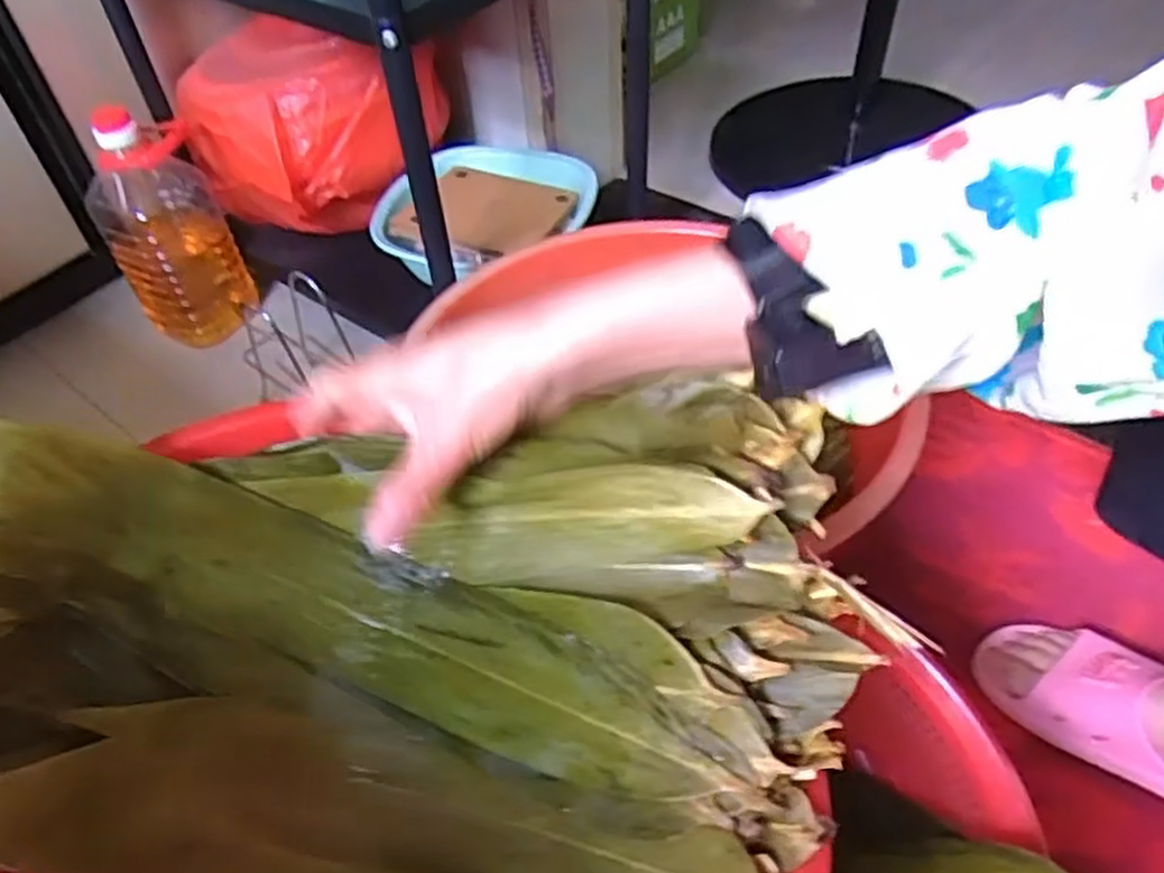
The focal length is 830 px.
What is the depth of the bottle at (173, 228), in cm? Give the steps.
Endpoints: (98, 106), (223, 343)
Actual size ≈ 32.2 cm
Apparent size = √((223 − 98)² + (343 − 106)²) = 268 px
Distance from the camera = focal length × actual size ÷ apparent size = 830 × 32.2 ÷ 268 = 99.7 cm
